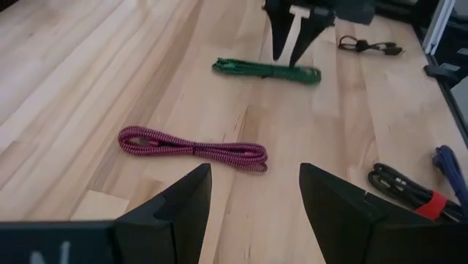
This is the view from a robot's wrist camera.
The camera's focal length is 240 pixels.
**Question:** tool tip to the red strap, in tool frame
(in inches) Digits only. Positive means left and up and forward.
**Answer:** -8.1, -4.3, 4.7

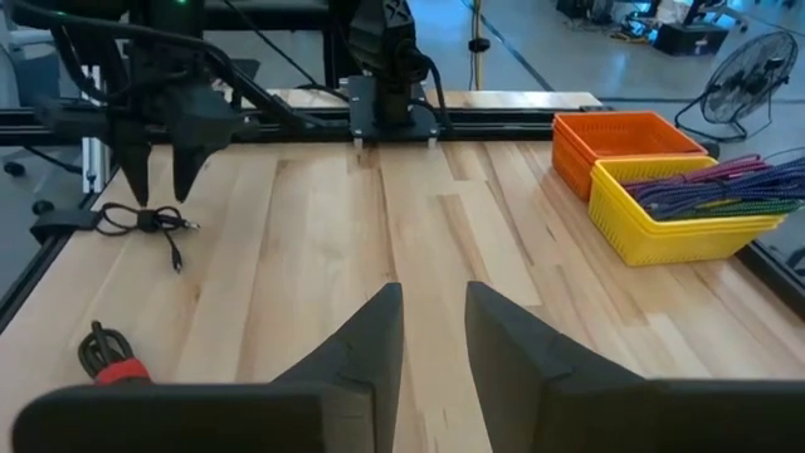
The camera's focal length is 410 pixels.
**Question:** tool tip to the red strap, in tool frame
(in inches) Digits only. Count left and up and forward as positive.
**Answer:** 8.2, -5.6, 5.5

